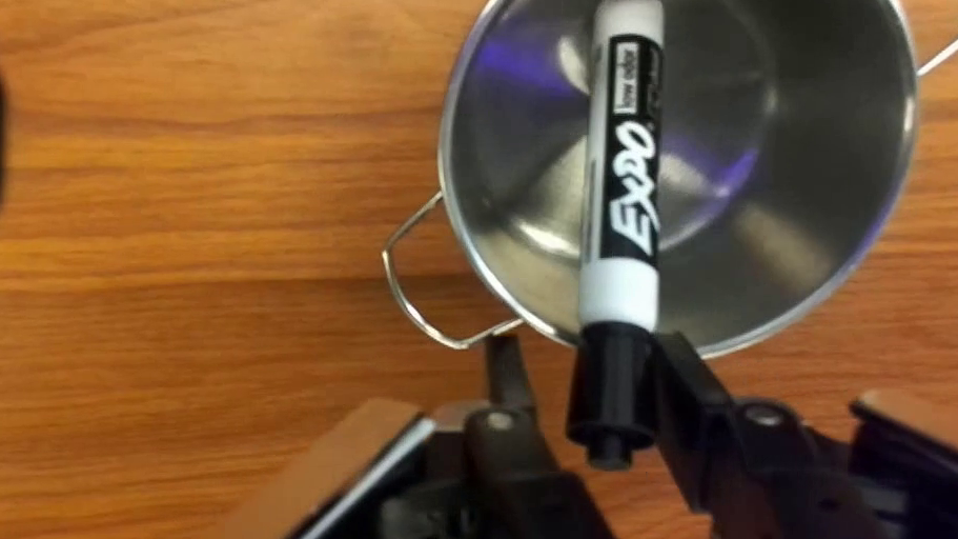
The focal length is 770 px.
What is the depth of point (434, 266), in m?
0.234
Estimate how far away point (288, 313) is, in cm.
23.9
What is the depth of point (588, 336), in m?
0.156
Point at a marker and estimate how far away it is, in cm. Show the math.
Position in the image: (622, 222)
Endpoints: (583, 227), (658, 230)
Apparent span = √((658 - 583)² + (230 - 227)²) = 75 px
Real span ≈ 1.6 cm
Distance = focal length × real span / apparent span = 770 × 1.6 / 75 = 16.4 cm
